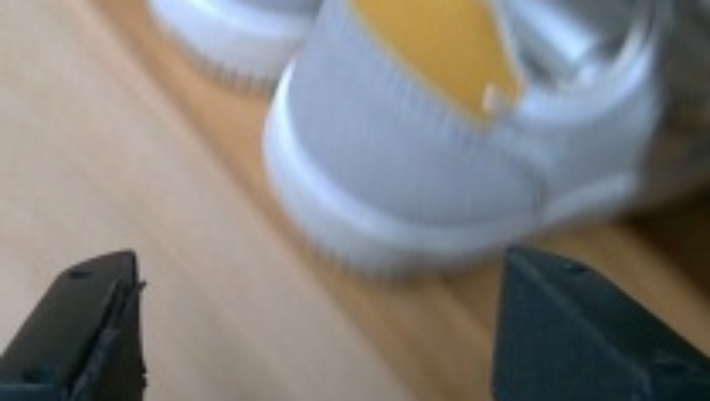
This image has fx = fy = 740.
Of the spot at pixel (565, 178) and the spot at pixel (664, 205), the camera is farther from the spot at pixel (664, 205).
The distance separating the spot at pixel (253, 324) and the spot at pixel (334, 310) is roughly 20 millimeters.
The spot at pixel (467, 385) appears at a camera distance of 172 millimeters.
The distance of the spot at pixel (467, 385) from the spot at pixel (565, 178) is about 51 millimeters.
